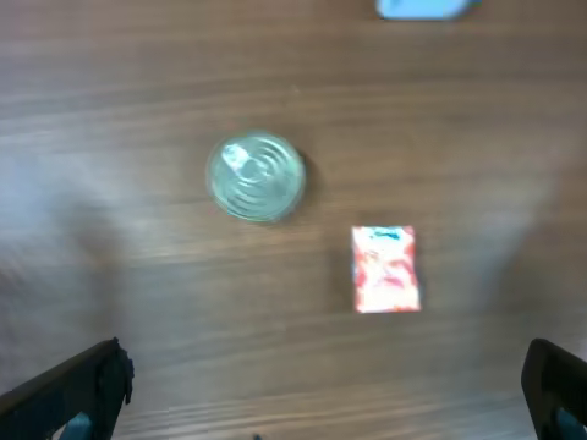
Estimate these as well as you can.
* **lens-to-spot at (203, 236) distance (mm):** 353
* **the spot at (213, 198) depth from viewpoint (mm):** 358
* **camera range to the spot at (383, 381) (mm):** 348
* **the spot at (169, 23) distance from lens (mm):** 375
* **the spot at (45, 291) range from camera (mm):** 339
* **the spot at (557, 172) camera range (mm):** 385
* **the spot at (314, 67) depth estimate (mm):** 380
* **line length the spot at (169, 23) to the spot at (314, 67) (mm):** 140
